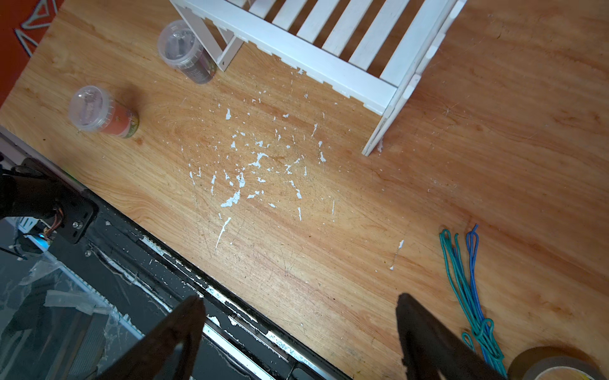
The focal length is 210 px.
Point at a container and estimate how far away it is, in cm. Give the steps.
Position in the image: (182, 53)
Edges: (170, 65), (201, 44)
Size in pixels = √((201 − 170)² + (65 − 44)²) = 37 px
Actual size ≈ 5.6 cm
Distance from the camera = focal length × actual size / size in pixels = 210 × 5.6 / 37 = 31.8 cm
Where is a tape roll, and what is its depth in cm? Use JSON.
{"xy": [538, 360], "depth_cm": 24.7}
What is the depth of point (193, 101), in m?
0.383
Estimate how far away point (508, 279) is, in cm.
27.3
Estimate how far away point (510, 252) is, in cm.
27.7
